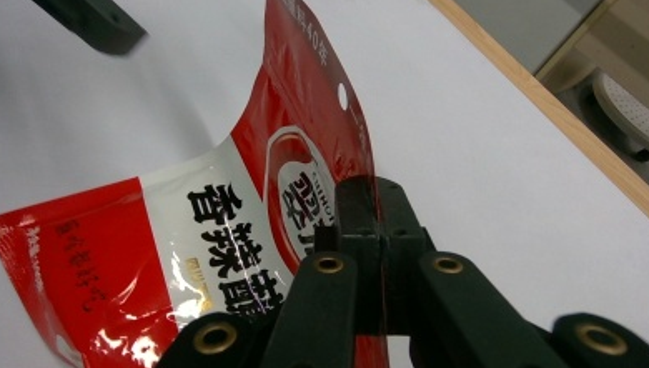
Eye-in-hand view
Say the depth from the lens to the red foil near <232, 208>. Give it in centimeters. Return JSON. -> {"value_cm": 20.8}
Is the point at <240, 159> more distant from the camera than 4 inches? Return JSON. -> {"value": true}
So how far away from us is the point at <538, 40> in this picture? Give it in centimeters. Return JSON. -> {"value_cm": 126.0}
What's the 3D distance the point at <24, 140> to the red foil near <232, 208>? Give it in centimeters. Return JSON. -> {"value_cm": 12.4}
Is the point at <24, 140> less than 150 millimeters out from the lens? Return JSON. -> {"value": false}
